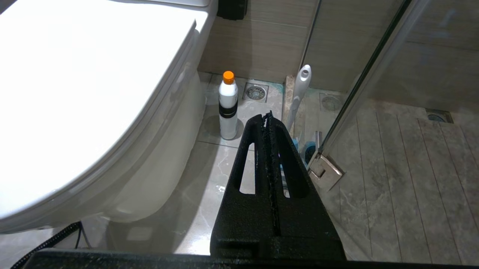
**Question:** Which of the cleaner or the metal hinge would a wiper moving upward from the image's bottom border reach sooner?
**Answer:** the metal hinge

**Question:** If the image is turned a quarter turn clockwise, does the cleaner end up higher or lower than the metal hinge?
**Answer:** higher

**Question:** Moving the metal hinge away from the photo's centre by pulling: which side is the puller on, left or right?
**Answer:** right

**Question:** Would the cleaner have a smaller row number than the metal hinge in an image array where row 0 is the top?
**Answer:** yes

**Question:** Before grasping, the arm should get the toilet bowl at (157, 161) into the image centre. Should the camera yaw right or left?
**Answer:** left

